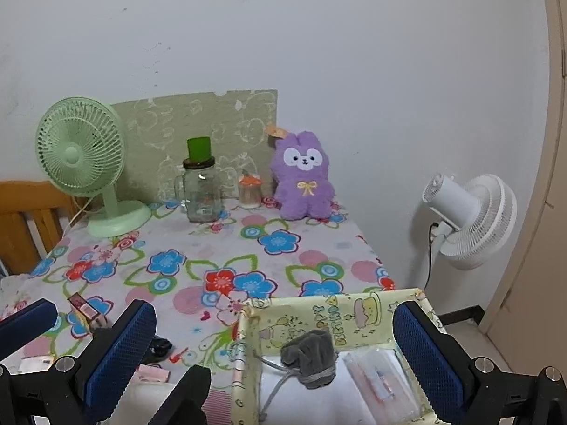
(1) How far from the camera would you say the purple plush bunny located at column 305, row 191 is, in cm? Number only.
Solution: 62.5
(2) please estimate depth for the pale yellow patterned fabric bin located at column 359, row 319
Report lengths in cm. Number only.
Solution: 28.6
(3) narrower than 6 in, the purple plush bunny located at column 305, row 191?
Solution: yes
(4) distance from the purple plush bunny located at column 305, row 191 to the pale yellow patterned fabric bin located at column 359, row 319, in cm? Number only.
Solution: 38.0
